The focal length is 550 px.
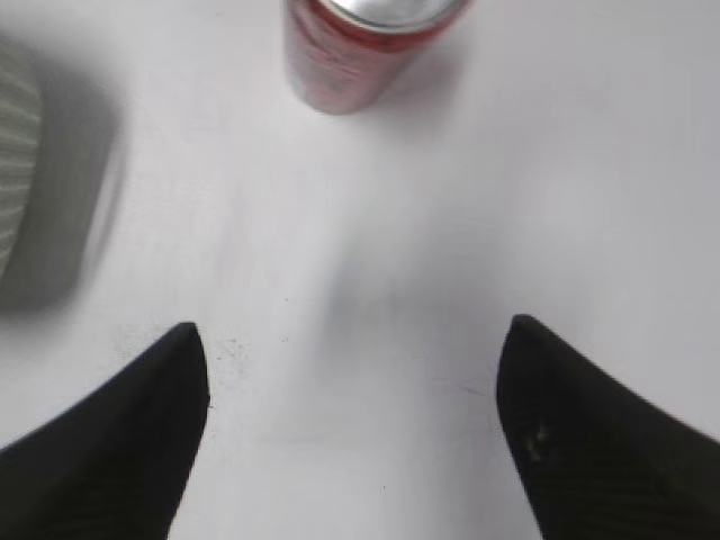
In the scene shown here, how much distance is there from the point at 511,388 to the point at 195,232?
0.20 meters

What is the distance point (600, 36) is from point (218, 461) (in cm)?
30.2

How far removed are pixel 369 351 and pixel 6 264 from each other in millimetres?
177

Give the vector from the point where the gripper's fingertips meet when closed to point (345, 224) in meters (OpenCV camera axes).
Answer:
(-0.008, -0.039, 0.166)

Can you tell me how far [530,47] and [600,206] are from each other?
0.09m

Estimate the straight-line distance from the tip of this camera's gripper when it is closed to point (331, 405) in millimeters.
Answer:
188

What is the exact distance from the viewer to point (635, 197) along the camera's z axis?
0.999 feet

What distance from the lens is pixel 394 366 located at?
0.30 meters

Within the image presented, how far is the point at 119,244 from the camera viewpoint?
0.28m

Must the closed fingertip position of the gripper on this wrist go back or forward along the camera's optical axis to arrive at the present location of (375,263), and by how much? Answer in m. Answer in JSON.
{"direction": "forward", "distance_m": 0.171}

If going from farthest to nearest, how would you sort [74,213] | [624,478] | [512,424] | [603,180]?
[603,180]
[74,213]
[512,424]
[624,478]

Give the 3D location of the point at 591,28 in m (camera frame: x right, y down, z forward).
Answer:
(0.119, -0.115, 0.290)

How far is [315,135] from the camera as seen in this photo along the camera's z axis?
280mm

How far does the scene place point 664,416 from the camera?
8.2 centimetres

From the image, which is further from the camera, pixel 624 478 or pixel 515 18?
pixel 515 18

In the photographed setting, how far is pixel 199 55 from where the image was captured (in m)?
0.27

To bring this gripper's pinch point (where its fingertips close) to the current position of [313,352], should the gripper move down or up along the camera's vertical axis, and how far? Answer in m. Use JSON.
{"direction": "down", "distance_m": 0.030}

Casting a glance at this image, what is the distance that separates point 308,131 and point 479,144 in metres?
0.09

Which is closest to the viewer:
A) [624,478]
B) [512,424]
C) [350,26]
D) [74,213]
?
[624,478]

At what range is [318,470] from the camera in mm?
303

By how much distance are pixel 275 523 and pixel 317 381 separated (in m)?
0.08

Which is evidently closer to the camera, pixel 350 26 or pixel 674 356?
pixel 350 26

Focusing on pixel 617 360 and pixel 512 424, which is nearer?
pixel 512 424

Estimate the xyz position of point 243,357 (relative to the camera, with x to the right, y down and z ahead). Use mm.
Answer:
(-62, 56, 290)

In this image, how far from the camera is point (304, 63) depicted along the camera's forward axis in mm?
211

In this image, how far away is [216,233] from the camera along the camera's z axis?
28.0cm

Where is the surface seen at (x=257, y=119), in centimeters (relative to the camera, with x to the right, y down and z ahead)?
(-5.3, -6.5, 27.6)
